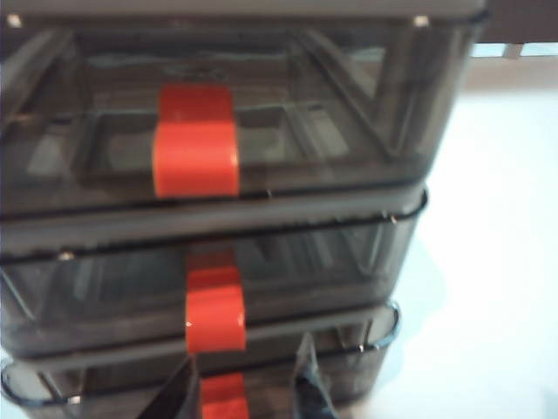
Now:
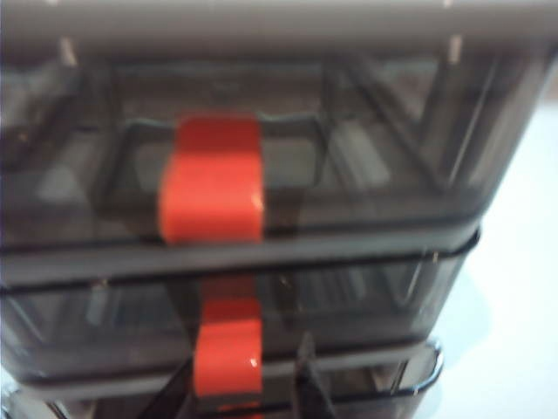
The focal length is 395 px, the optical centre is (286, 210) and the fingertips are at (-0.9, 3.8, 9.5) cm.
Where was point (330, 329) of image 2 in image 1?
[301, 296]
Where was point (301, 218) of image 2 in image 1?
[269, 183]
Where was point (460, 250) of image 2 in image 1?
[413, 212]
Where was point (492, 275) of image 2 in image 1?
[443, 246]
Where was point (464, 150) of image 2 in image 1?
[407, 124]
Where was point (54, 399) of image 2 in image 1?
[45, 371]
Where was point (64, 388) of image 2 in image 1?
[55, 359]
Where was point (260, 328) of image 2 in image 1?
[241, 292]
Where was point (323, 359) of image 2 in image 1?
[295, 323]
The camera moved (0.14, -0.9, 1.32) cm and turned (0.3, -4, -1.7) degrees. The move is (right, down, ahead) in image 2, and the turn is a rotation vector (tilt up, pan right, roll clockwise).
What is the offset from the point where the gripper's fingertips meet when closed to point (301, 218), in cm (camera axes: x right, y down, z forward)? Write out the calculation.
Match in image 1: (269, 183)
Lens distortion: small
Without the rotation = (269, 183) rotated by (-0.3, 4, 1.7) degrees = (297, 185)
Disparity in y = 185 − 218 = -33 px
Pixels from centre = 185 − 210 = -25 px
Depth = (focal length × move down − pixels from centre × move ahead) / disparity = (395 × (-0.9) − (-25) × 1.32) / (-33) = (-355.5 − (-33)) / (-33) = -322.5 / (-33) = 9.8 cm
Right of the camera = (x − centre x) × depth / focal length = (301 − 286) × 9.8 / 395 = 0.4 cm
Down from the camera = (y − centre y) × depth / focal length = (218 − 210) × 9.8 / 395 = 0.2 cm
From the fingertips = (right, down, depth) − fingertips = (0.4, 0.2, 9.8) − (-0.9, 3.8, 9.5) = (1.3, -3.6, 0.3) cm
Between the fingers? no
